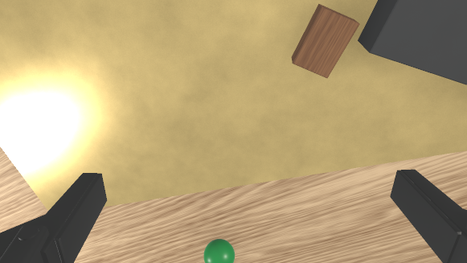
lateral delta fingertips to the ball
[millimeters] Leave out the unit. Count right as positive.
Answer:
-17
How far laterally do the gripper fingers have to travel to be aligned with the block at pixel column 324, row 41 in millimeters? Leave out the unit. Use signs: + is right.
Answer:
79
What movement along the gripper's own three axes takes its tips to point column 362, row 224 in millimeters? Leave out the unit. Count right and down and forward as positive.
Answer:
166, 208, 204
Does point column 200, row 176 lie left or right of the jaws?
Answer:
left
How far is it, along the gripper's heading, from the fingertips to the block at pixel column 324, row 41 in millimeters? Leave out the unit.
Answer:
176
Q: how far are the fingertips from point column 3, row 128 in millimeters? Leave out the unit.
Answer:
405
